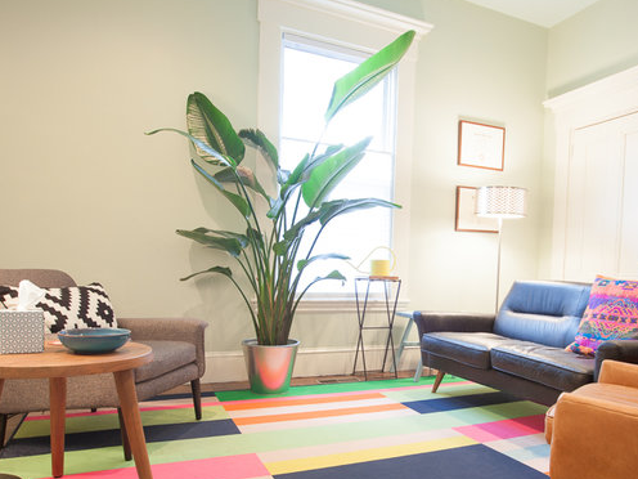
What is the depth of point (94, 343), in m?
1.63
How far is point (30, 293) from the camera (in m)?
1.71
